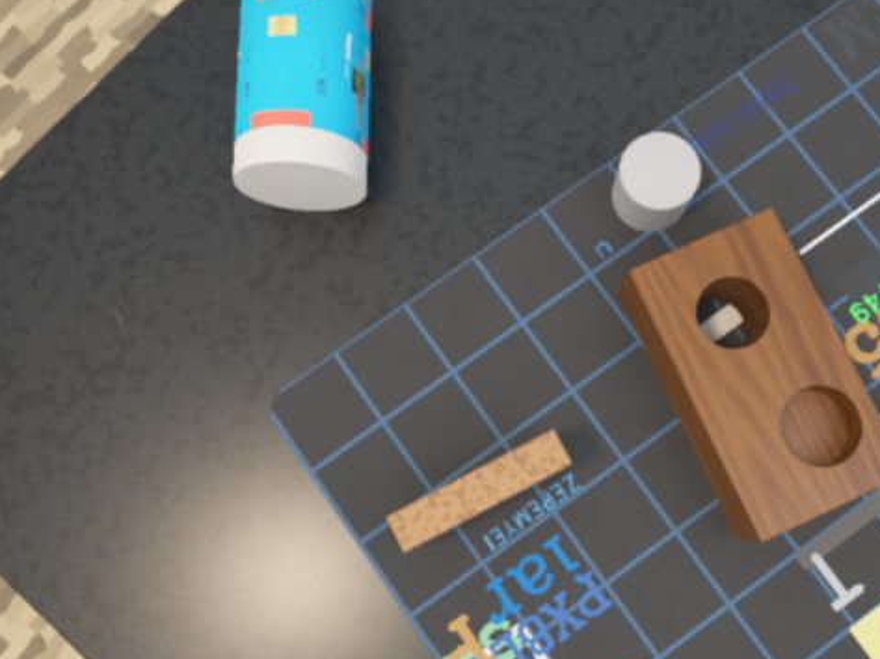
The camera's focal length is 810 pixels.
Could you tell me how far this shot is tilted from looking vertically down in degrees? 13
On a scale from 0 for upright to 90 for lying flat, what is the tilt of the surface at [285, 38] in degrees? 88
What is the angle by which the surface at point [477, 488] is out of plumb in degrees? 90
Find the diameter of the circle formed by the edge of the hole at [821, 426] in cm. 3.3
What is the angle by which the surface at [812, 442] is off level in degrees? 0
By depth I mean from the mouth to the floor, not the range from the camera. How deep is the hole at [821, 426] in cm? 1.5
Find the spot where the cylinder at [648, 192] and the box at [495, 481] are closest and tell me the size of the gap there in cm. 10.5
